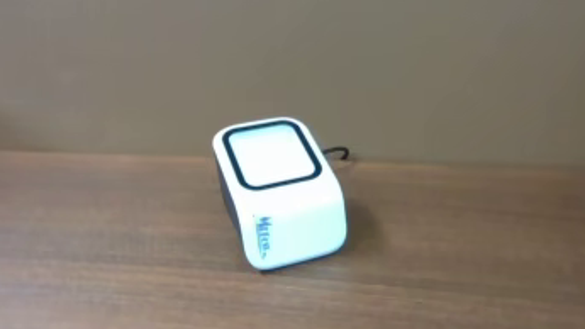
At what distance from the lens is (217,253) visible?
48.5cm

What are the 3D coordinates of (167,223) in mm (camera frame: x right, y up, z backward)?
(-120, -57, -541)

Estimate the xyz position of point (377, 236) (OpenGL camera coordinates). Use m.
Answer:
(0.076, -0.064, -0.486)

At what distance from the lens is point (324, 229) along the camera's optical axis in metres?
0.45

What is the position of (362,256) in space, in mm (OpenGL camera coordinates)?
(59, -78, -460)

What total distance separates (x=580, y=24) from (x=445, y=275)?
0.960 ft

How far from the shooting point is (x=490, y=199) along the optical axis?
53.0 cm

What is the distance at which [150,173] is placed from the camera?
651mm

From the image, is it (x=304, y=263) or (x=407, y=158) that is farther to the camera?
(x=407, y=158)

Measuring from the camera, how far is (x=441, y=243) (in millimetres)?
468

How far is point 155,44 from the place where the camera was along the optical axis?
0.64 meters

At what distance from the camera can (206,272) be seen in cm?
45.9

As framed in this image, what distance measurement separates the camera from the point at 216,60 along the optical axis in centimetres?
63.3

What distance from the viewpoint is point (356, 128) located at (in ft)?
2.06

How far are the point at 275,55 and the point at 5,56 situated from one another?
34.3cm

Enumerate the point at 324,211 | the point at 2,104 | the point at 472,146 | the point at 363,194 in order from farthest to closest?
the point at 2,104 → the point at 472,146 → the point at 363,194 → the point at 324,211

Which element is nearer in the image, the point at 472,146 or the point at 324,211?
the point at 324,211

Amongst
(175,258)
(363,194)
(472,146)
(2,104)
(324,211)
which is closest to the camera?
(324,211)

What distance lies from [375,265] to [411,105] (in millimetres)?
220

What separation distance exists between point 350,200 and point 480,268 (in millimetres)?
159

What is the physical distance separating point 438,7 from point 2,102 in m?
0.56

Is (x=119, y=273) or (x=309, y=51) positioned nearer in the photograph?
(x=119, y=273)
